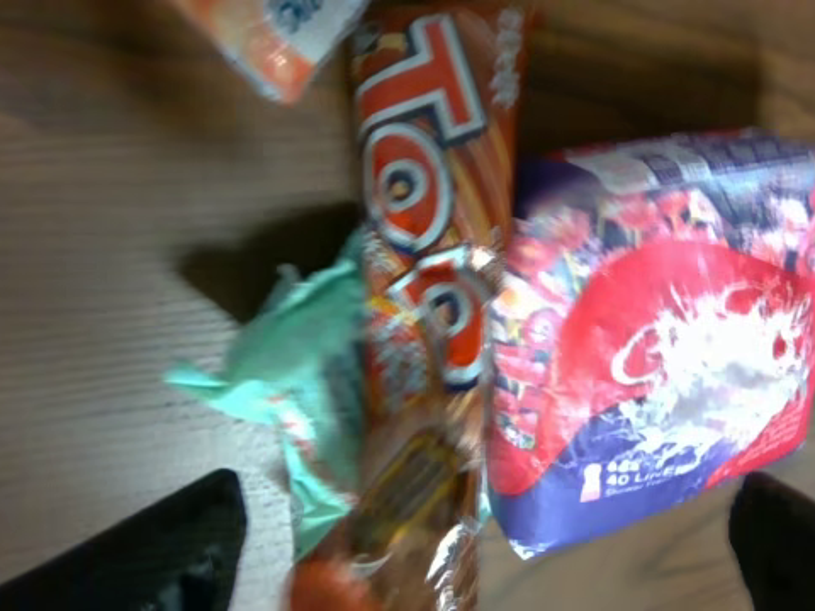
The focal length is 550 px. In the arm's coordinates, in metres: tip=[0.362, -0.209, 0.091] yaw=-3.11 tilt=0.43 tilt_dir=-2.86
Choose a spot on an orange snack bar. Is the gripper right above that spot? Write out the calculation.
Orange snack bar: at (433, 255)
Going straight down, the gripper lands at: (406, 389)
Gap right in the image ≈ 0.009 m
Gap up in the image ≈ 0.032 m
Image right, in the arm's axes = (cos(yaw), sin(yaw)) = (cos(-3.11), sin(-3.11)) = (-1.000, -0.032)
Image up, in the arm's axes = (-sin(yaw), cos(yaw)) = (0.032, -1.000)
Move = gap right · image right + gap up · image up = 0.009 · (-1.000, -0.032) + 0.032 · (0.032, -1.000) = (-0.008, -0.032) m
Goal = tip + move = (0.362, -0.209) + (-0.008, -0.032) = (0.354, -0.241) m
Length of the move = √((-0.008)² + (-0.032)²) = 0.033 m
Lined up (within 0.02 m)? 0.033 ≥ 0.02, so no
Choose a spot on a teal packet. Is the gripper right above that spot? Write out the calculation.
Teal packet: at (286, 382)
Going straight down, the gripper lands at: (406, 389)
Gap right in the image ≈ -0.026 m
Gap up in the image ≈ -0.002 m
Image right, in the arm's axes = (cos(yaw), sin(yaw)) = (cos(-3.11), sin(-3.11)) = (-1.000, -0.032)
Image up, in the arm's axes = (-sin(yaw), cos(yaw)) = (0.032, -1.000)
Move = gap right · image right + gap up · image up = -0.026 · (-1.000, -0.032) + (-0.002) · (0.032, -1.000) = (0.026, 0.003) m
Goal = tip + move = (0.362, -0.209) + (0.026, 0.003) = (0.388, -0.206) m
Length of the move = √(0.026² + 0.003²) = 0.026 m
Lined up (within 0.02 m)? 0.026 ≥ 0.02, so no
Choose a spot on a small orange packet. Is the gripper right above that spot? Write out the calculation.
Small orange packet: at (269, 36)
Going straight down, the gripper lands at: (406, 389)
Gap right in the image ≈ -0.021 m
Gap up in the image ≈ 0.079 m
Image right, in the arm's axes = (cos(yaw), sin(yaw)) = (cos(-3.11), sin(-3.11)) = (-1.000, -0.032)
Image up, in the arm's axes = (-sin(yaw), cos(yaw)) = (0.032, -1.000)
Move = gap right · image right + gap up · image up = -0.021 · (-1.000, -0.032) + 0.079 · (0.032, -1.000) = (0.024, -0.078) m
Goal = tip + move = (0.362, -0.209) + (0.024, -0.078) = (0.386, -0.287) m
Length of the move = √(0.024² + (-0.078)²) = 0.082 m
Lined up (within 0.02 m)? 0.082 ≥ 0.02, so no
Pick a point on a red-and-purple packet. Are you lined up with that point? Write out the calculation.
Red-and-purple packet: at (676, 331)
Going straight down, the gripper lands at: (406, 389)
Gap right in the image ≈ 0.077 m
Gap up in the image ≈ 0.005 m
Image right, in the arm's axes = (cos(yaw), sin(yaw)) = (cos(-3.11), sin(-3.11)) = (-1.000, -0.032)
Image up, in the arm's axes = (-sin(yaw), cos(yaw)) = (0.032, -1.000)
Move = gap right · image right + gap up · image up = 0.077 · (-1.000, -0.032) + 0.005 · (0.032, -1.000) = (-0.077, -0.007) m
Goal = tip + move = (0.362, -0.209) + (-0.077, -0.007) = (0.285, -0.216) m
Length of the move = √((-0.077)² + (-0.007)²) = 0.077 m
Lined up (within 0.02 m)? 0.077 ≥ 0.02, so no
